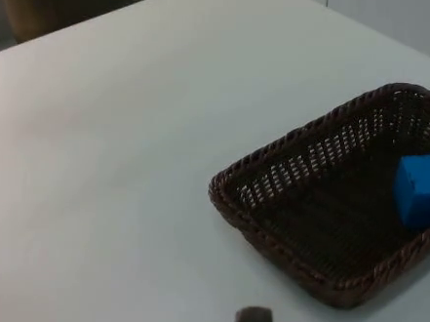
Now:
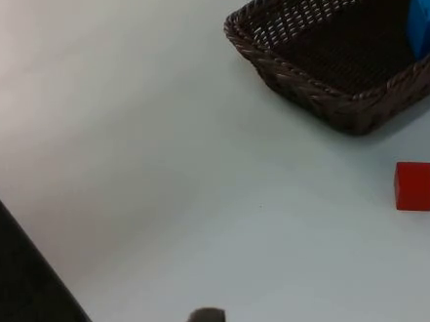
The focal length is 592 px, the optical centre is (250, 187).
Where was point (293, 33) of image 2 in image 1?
[279, 189]
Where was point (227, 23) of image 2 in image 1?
[212, 186]
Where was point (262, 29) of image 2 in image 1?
[248, 188]
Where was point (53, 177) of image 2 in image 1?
out of view
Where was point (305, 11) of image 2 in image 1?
[292, 167]
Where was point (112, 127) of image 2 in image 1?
[87, 287]
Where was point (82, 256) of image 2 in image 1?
out of view
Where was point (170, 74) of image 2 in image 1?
[152, 225]
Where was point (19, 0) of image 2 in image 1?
[3, 131]
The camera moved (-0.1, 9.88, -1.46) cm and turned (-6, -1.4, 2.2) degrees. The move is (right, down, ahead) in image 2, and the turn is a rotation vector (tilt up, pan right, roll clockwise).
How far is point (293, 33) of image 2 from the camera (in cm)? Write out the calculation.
In image 1: (279, 189)
Lens distortion: small
Corrected for the turn = (279, 189) rotated by (6, 1.4, -2.2) degrees = (293, 125)
Parallax in y = 125 − 33 = 92 px
Pixels from centre = 125 − 187 = -62 px
Depth = (focal length × move down − pixels from centre × move ahead) / parallax = (592 × 9.88 − (-62) × (-1.46)) / 92 = (5848.96 − 90.52) / 92 = 5758.44 / 92 = 62.6 cm
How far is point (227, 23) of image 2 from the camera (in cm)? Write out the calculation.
In image 1: (212, 186)
Lens distortion: small
Corrected for the turn = (212, 186) rotated by (6, 1.4, -2.2) degrees = (225, 125)
Parallax in y = 125 − 23 = 102 px
Pixels from centre = 125 − 187 = -62 px
Depth = (focal length × move down − pixels from centre × move ahead) / parallax = (592 × 9.88 − (-62) × (-1.46)) / 102 = (5848.96 − 90.52) / 102 = 5758.44 / 102 = 56.5 cm
